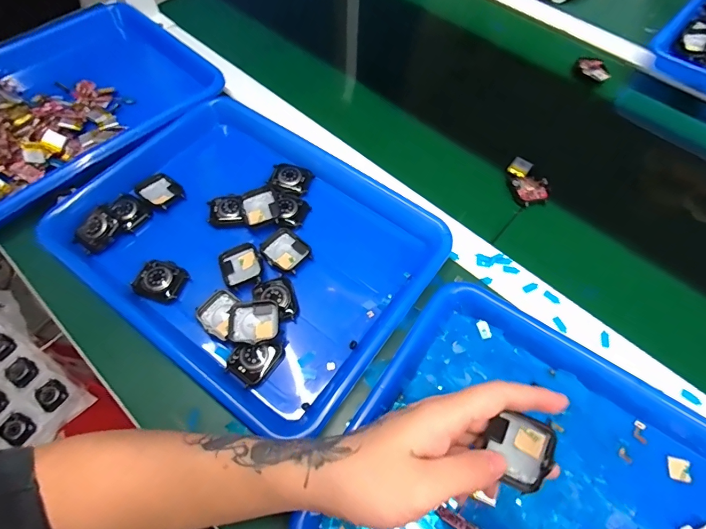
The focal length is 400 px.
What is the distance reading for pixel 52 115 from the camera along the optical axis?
441 mm

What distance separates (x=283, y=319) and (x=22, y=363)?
544 millimetres

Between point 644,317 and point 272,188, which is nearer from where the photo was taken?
point 272,188

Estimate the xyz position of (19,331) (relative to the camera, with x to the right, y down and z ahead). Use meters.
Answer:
(-0.560, 0.113, 0.668)

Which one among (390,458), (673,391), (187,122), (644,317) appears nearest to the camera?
(390,458)

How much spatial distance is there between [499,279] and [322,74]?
2.383 feet

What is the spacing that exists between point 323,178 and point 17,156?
0.314 metres

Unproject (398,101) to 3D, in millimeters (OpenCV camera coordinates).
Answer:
(111, -403, 979)

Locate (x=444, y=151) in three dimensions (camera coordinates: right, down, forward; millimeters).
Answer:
(237, -294, 1035)

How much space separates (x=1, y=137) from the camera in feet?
1.327

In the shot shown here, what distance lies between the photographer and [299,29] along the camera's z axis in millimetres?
821

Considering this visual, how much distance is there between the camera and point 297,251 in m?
0.393

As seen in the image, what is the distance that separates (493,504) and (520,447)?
7.5cm

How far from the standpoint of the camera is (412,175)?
108.2cm

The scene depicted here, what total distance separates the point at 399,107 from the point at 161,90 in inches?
22.13

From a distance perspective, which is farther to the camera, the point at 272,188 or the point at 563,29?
the point at 563,29

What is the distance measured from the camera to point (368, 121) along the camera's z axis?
102.2cm

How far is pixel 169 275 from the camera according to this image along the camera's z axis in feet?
1.213

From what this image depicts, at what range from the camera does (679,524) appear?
0.942 feet

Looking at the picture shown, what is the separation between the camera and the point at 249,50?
0.782 m

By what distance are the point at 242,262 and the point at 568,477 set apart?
32.8 cm

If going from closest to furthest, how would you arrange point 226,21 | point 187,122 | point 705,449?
point 705,449 → point 187,122 → point 226,21

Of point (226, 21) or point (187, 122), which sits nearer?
point (187, 122)
